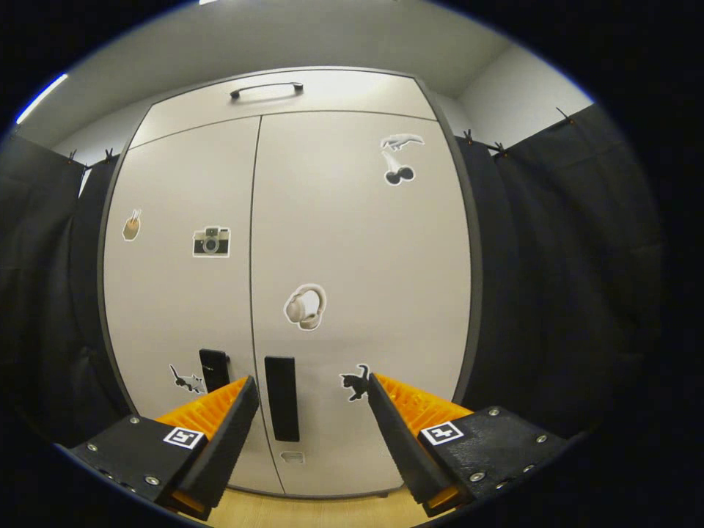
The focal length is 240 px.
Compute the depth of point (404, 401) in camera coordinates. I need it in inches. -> around 4.2 in
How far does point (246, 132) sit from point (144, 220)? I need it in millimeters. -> around 194 mm
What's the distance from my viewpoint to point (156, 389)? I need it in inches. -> around 8.0 in
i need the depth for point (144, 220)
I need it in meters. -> around 0.209 m
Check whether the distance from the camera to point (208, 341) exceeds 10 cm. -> yep
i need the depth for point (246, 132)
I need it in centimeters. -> around 24.8 cm
